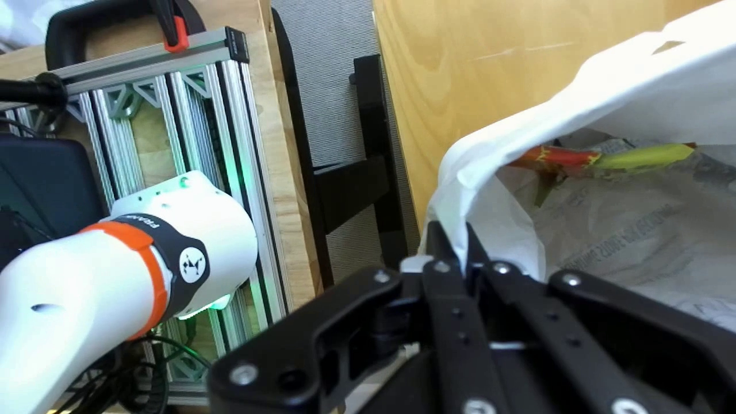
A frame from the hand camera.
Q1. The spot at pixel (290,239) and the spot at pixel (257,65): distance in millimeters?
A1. 229 millimetres

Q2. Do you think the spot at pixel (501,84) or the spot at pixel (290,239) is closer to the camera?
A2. the spot at pixel (501,84)

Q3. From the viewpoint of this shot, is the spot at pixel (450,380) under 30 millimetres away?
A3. no

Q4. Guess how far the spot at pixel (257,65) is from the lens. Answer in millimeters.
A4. 536 millimetres

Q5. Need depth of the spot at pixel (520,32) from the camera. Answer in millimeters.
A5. 419 millimetres

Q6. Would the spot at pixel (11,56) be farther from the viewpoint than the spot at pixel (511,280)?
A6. yes

